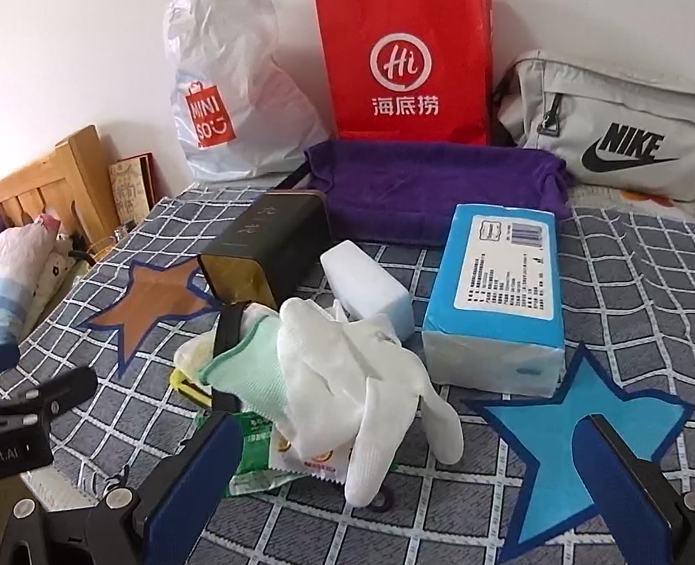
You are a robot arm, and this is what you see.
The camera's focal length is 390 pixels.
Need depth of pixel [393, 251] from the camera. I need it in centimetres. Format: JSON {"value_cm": 39.3}
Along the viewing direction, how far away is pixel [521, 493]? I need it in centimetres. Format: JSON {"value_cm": 18.7}
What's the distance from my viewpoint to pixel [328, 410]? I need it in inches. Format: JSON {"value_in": 7.4}
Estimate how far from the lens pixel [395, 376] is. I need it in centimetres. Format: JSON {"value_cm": 19.4}
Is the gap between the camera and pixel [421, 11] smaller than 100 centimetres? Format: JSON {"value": true}
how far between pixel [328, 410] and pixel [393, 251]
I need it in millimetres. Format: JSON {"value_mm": 233}
